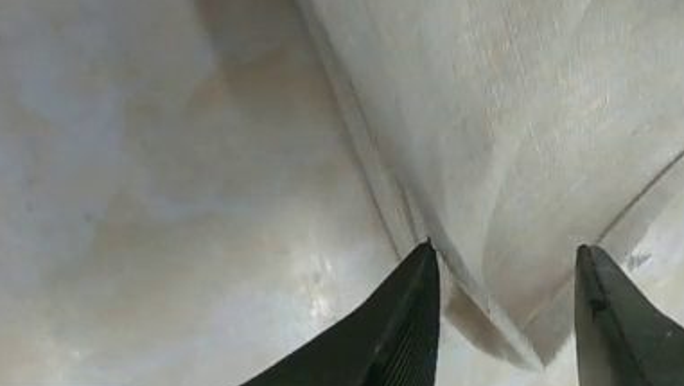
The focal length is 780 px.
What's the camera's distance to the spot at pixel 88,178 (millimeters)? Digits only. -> 143
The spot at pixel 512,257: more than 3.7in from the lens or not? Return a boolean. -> true
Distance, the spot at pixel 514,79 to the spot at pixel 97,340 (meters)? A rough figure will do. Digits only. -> 0.10
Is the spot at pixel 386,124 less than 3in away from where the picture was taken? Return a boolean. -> false
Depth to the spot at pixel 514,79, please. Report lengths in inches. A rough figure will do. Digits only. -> 7
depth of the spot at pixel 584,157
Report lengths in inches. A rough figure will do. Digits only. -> 8
